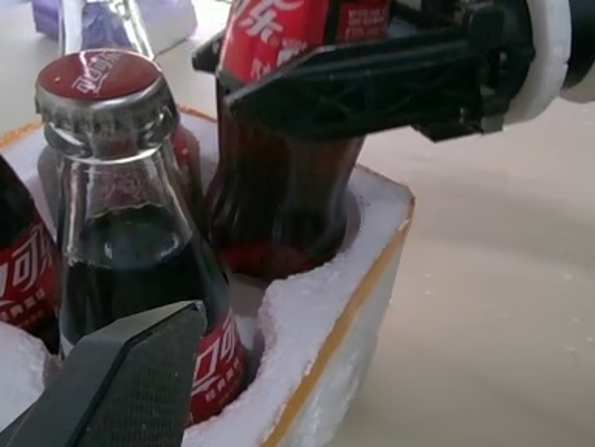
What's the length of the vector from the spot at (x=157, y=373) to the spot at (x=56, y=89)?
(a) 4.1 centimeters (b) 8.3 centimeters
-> (b) 8.3 centimeters
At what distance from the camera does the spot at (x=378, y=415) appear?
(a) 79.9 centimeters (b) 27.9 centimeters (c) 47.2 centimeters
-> (b) 27.9 centimeters
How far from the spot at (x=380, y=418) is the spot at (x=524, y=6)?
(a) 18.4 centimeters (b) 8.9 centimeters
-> (a) 18.4 centimeters
